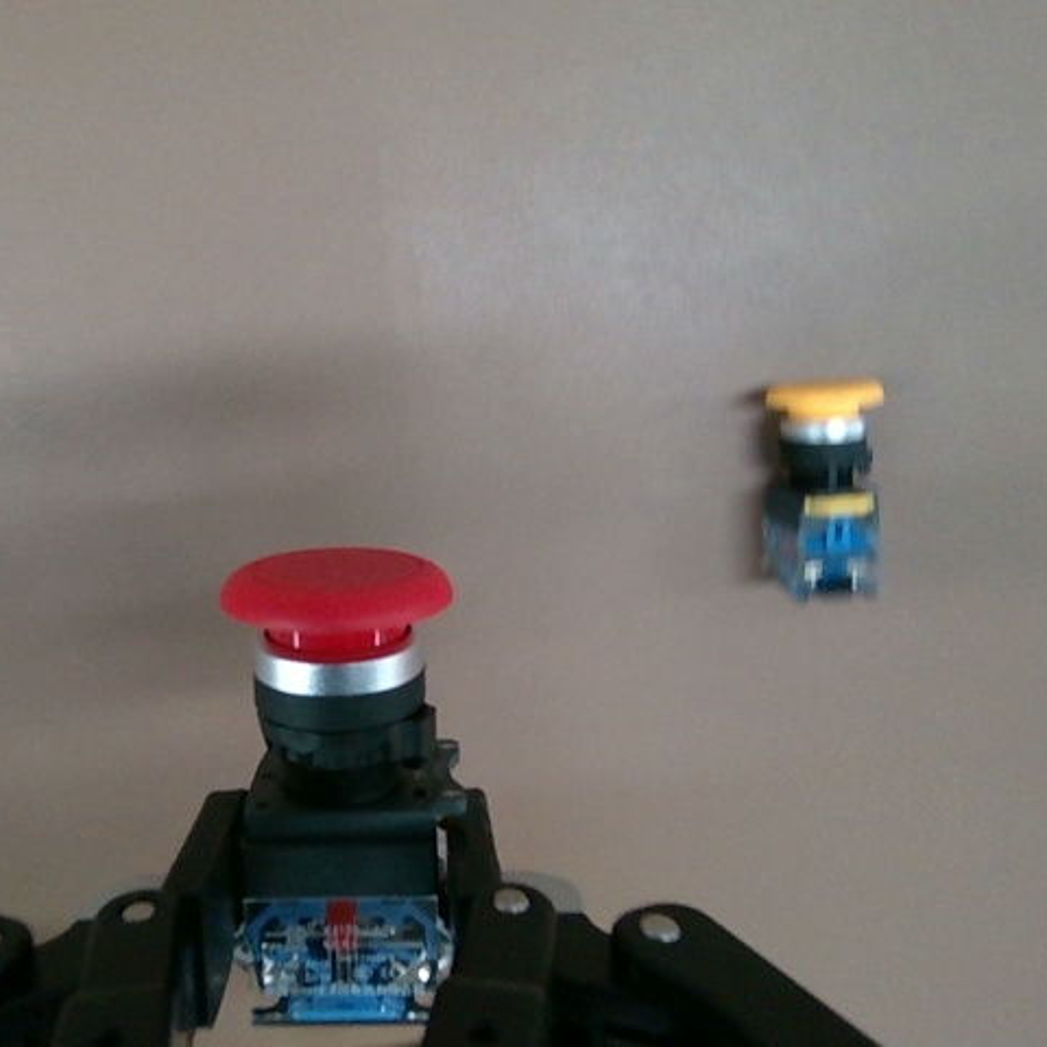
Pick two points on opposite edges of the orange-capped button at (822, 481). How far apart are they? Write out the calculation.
Actual size ≈ 7.8 cm
Edges: (815, 382), (830, 595)
Size in pixels = √((830 - 815)² + (595 - 382)²) = 214 px
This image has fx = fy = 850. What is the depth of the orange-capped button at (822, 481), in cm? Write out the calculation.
Distance from the camera = focal length · actual size / size in pixels = 850 · 7.8 / 214 = 31.0 cm
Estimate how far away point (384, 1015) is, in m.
0.141
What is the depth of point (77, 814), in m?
0.381
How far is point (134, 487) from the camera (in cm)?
34.3
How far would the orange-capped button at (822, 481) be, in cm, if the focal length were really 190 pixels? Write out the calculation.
Distance from the camera = focal length · actual size / size in pixels = 190 · 7.8 / 214 = 6.9 cm
